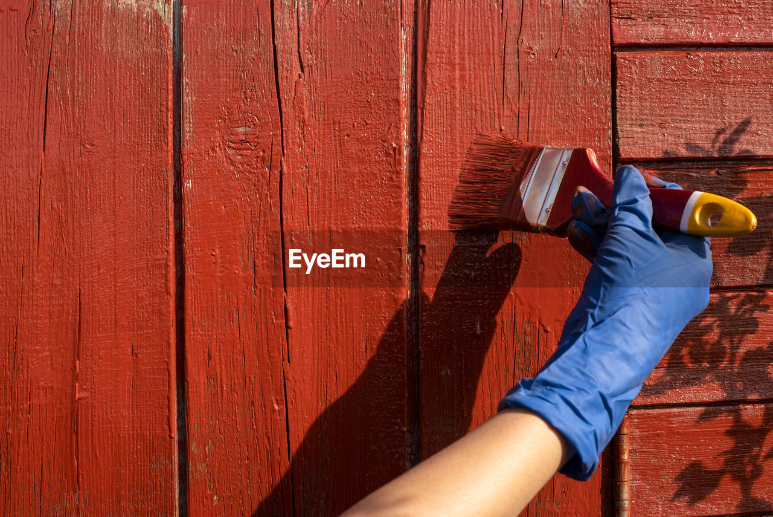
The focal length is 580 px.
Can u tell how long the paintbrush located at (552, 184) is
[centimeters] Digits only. 20.7
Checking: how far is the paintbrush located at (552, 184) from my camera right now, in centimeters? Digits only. 39.7
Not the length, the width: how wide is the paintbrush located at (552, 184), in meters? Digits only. 0.062
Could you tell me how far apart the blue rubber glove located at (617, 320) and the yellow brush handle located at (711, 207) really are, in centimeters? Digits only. 9.3
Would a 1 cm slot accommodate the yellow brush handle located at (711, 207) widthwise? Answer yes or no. no
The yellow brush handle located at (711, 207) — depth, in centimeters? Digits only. 35.3
